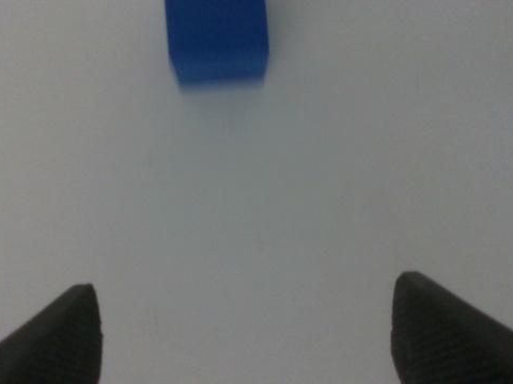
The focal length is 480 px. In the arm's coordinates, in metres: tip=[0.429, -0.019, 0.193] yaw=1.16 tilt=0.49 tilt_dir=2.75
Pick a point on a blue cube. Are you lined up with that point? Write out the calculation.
Blue cube: at (217, 28)
Spot straight below the gripper: (250, 273)
Gap right in the image ≈ -0.011 m
Gap up in the image ≈ 0.126 m
Image right, in the arm's axes = (cos(yaw), sin(yaw)) = (cos(1.16), sin(1.16)) = (0.399, 0.917)
Image up, in the arm's axes = (-sin(yaw), cos(yaw)) = (-0.917, 0.399)
Move = gap right * image right + gap up * image up = -0.011 * (0.399, 0.917) + 0.126 * (-0.917, 0.399) = (-0.120, 0.040) m
Target = tip + move = (0.429, -0.019) + (-0.120, 0.040) = (0.309, 0.021) m
Length of the move = sqrt((-0.120)^2 + 0.040^2) = 0.126 m
Lined up (within 0.02 m)? 0.126 >= 0.02, so no
